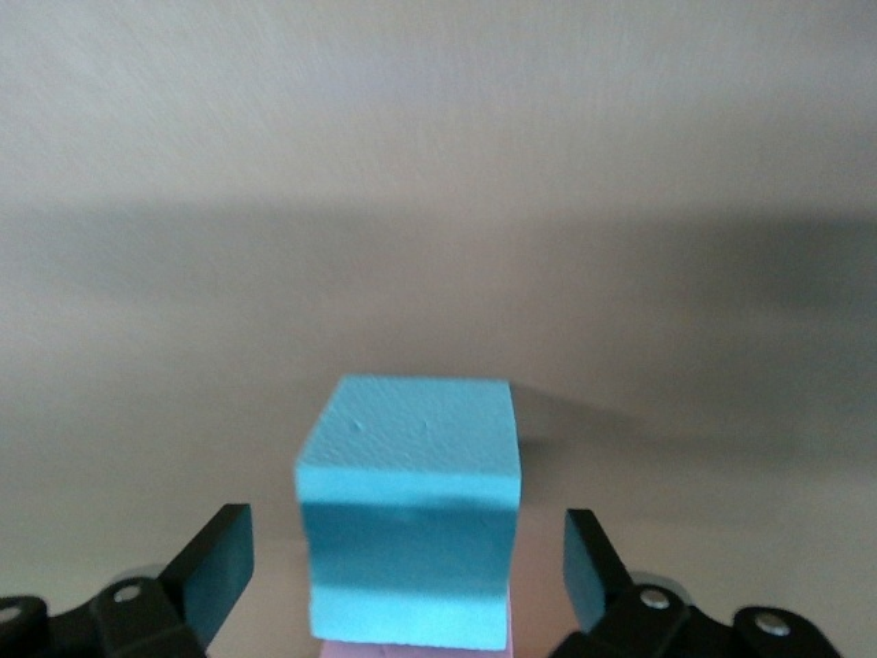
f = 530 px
[request] Could you estimate how far the light blue block at pixel column 413, row 512 is from the camera?
[reply] About 14.0 centimetres
[request] Shift needed to aim at the light blue block at pixel column 413, row 512, excluding any forward motion?
[reply] Right by 0.3 centimetres / up by 1.7 centimetres
